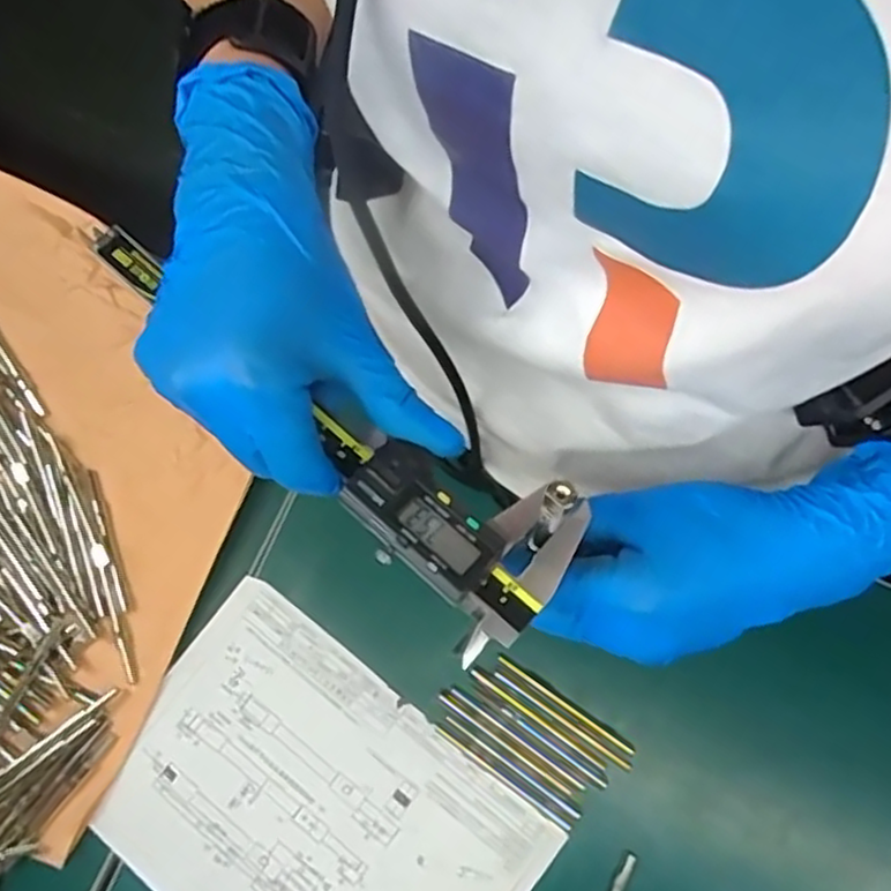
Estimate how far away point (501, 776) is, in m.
0.55
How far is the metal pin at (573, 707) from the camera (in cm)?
56.4
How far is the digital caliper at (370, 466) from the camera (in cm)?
29.8
